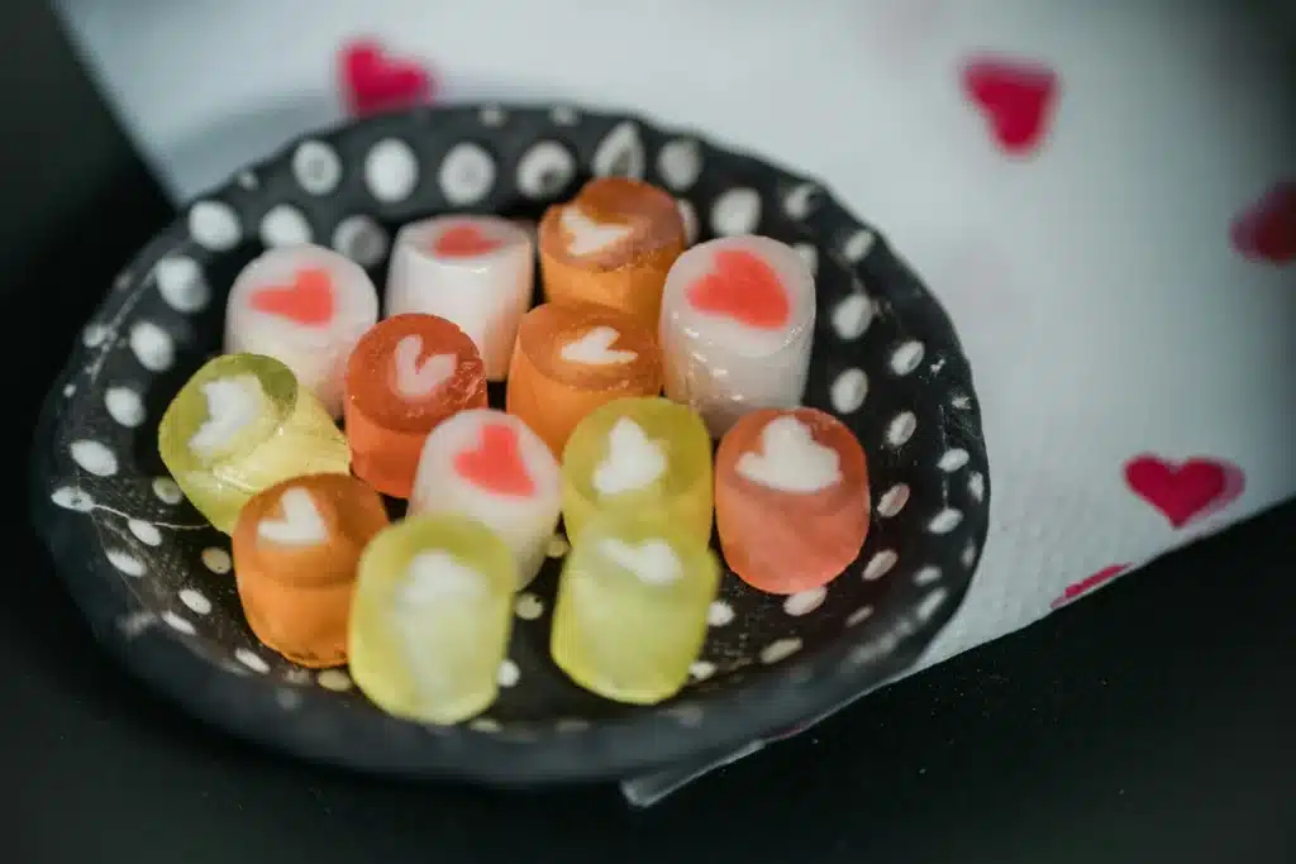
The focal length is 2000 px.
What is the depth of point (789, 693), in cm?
15.5
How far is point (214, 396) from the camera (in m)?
0.17
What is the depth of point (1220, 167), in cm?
19.0
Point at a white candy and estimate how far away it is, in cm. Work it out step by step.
Pixel: (738, 328)
Edge pixels: (716, 437), (753, 237)
Size in pixels = sqrt((753 - 716)^2 + (437 - 237)^2) = 203 px
Actual size: about 1.8 cm
Depth = focal length * actual size / size in pixels = 2000 * 1.8 / 203 = 17.7 cm
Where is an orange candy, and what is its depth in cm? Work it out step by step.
Pixel: (304, 562)
Edge pixels: (287, 658), (322, 475)
Size in pixels = sqrt((322 - 287)^2 + (658 - 475)^2) = 186 px
Actual size: about 1.5 cm
Depth = focal length * actual size / size in pixels = 2000 * 1.5 / 186 = 16.1 cm
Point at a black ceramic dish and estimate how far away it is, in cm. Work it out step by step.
Pixel: (539, 709)
Edge pixels: (41, 443), (986, 469)
Size in pixels = sqrt((986 - 41)^2 + (469 - 443)^2) = 945 px
Actual size: about 8.2 cm
Depth = focal length * actual size / size in pixels = 2000 * 8.2 / 945 = 17.4 cm
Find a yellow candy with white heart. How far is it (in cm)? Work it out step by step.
Pixel: (246, 434)
Edge pixels: (160, 453), (329, 416)
Size in pixels = sqrt((329 - 160)^2 + (453 - 416)^2) = 173 px
Actual size: about 1.5 cm
Depth = focal length * actual size / size in pixels = 2000 * 1.5 / 173 = 17.3 cm
